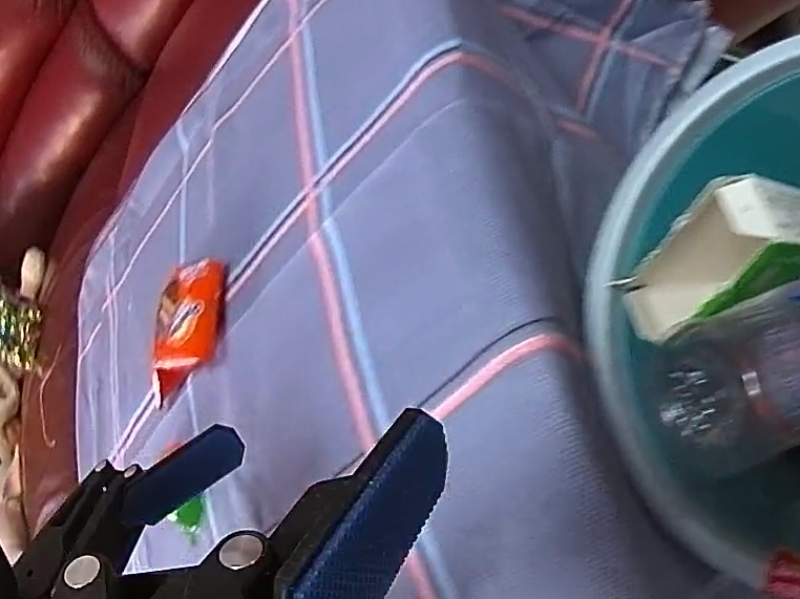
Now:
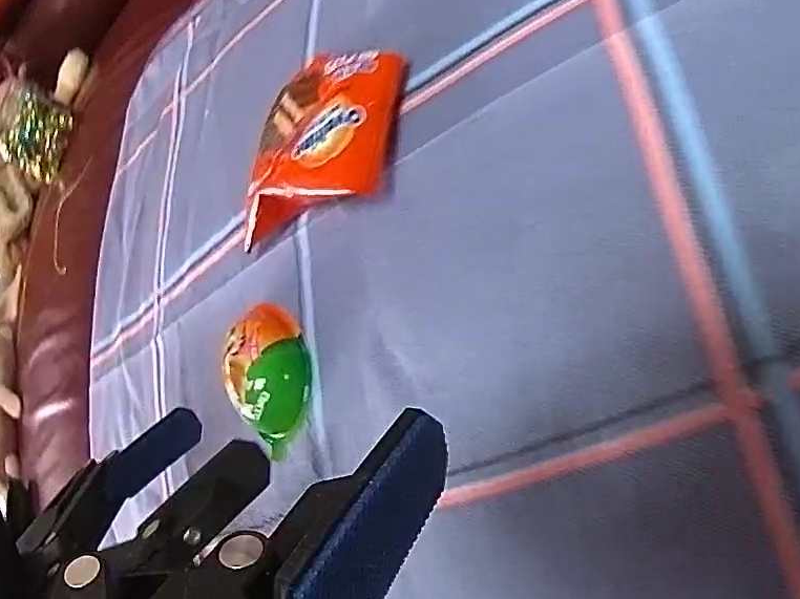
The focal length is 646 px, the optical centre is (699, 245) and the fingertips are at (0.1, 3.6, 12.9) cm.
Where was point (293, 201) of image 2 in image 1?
[175, 370]
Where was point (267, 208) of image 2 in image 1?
[163, 376]
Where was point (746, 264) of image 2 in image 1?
[375, 380]
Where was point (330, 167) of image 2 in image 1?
[187, 345]
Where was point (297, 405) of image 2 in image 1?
[199, 508]
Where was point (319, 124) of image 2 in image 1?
[179, 316]
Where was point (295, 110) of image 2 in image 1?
[169, 306]
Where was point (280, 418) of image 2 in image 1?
[190, 516]
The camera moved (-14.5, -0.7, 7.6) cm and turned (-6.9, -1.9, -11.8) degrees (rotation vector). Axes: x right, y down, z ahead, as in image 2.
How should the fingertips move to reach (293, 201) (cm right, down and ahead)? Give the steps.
In image 1: (175, 370)
Lens distortion: too large to triangulate
Depth by eye ~ 23.7 cm
Right of the camera ~ -17.4 cm
Down from the camera ~ -1.8 cm
From the fingertips = (right, down, depth) - fingertips = (-17.4, -1.8, 23.7) - (0.1, 3.6, 12.9) = (-17.5, -5.4, 10.8) cm
Would closing now pinch that exact spot? no
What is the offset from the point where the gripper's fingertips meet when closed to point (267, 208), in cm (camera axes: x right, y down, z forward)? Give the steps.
In image 1: (163, 376)
Lens distortion: too large to triangulate
Depth by eye ~ 23.2 cm
Right of the camera ~ -18.6 cm
Down from the camera ~ -1.6 cm
From the fingertips = (right, down, depth) - fingertips = (-18.6, -1.6, 23.2) - (0.1, 3.6, 12.9) = (-18.7, -5.2, 10.3) cm
Would closing now pinch that exact spot? no
